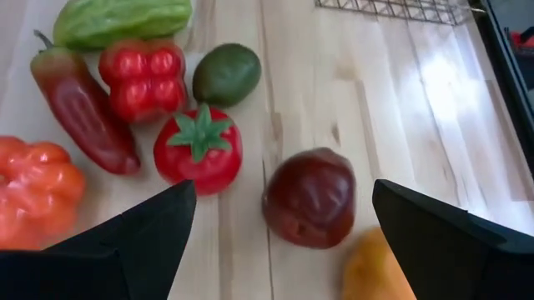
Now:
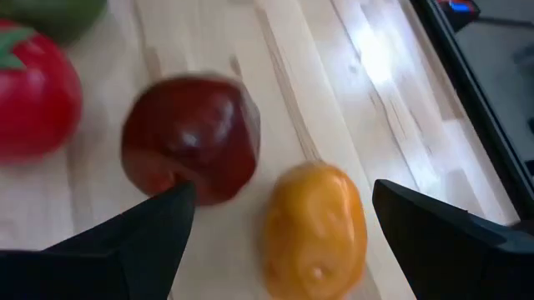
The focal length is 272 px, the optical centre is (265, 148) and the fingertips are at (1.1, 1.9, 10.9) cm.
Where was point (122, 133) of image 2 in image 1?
[267, 189]
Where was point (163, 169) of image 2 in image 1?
[294, 221]
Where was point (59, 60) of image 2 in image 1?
[236, 135]
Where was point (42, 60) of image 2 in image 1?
[231, 138]
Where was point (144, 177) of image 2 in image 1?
[279, 223]
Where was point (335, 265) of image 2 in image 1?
out of view
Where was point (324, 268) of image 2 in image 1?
out of view
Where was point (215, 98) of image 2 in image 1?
[336, 179]
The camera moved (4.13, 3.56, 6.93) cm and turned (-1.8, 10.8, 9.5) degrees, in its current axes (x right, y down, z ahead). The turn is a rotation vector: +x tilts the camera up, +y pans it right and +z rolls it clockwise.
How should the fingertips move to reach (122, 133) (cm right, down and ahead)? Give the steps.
Same point in image 1: (267, 189)
Lens distortion: small
With the camera's turn undone = (267, 189) rotated by (1.8, -10.8, -9.5) degrees = (222, 184)
Parallax in x = 222 - 122 = 100 px
Pixels from centre = 222 - 265 = -43 px
Depth = (focal length * move right - pixels from centre * move ahead) / parallax = (272 * 4.13 - (-43) * 6.93) / 100 = (1123.36 - (-297.99)) / 100 = 1421.35 / 100 = 14.2 cm
Right of the camera = (x - centre x) * depth / focal length = (122 - 265) * 14.2 / 272 = -7.5 cm
Down from the camera = (y - centre y) * depth / focal length = (133 - 148) * 14.2 / 272 = -0.8 cm
Offset = (right, down, depth) - fingertips = (-7.5, -0.8, 14.2) - (1.1, 1.9, 10.9) = (-8.6, -2.7, 3.3) cm
Would the fingertips close on that exact spot? no
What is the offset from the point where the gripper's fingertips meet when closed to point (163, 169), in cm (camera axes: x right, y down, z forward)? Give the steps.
Same point in image 1: (294, 221)
Lens distortion: small
With the camera's turn undone = (294, 221) rotated by (1.8, -10.8, -9.5) degrees = (254, 210)
Parallax in x = 254 - 163 = 91 px
Pixels from centre = 254 - 265 = -11 px
Depth = (focal length * move right - pixels from centre * move ahead) / parallax = (272 * 4.13 - (-11) * 6.93) / 91 = (1123.36 - (-76.23)) / 91 = 1199.59 / 91 = 13.2 cm
Right of the camera = (x - centre x) * depth / focal length = (163 - 265) * 13.2 / 272 = -4.9 cm
Down from the camera = (y - centre y) * depth / focal length = (169 - 148) * 13.2 / 272 = 1.0 cm
Offset = (right, down, depth) - fingertips = (-4.9, 1.0, 13.2) - (1.1, 1.9, 10.9) = (-6.0, -0.9, 2.3) cm
Would the fingertips close on that exact spot? no
